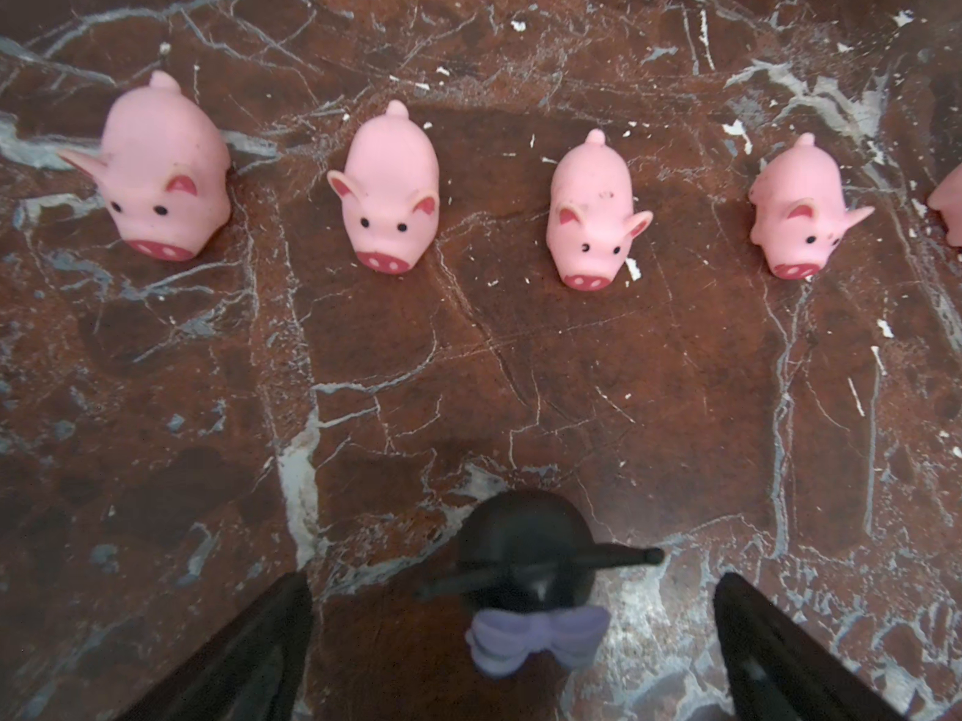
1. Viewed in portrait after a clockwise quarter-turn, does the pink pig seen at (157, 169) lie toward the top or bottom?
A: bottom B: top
B
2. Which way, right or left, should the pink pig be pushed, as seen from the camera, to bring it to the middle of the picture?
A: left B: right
B
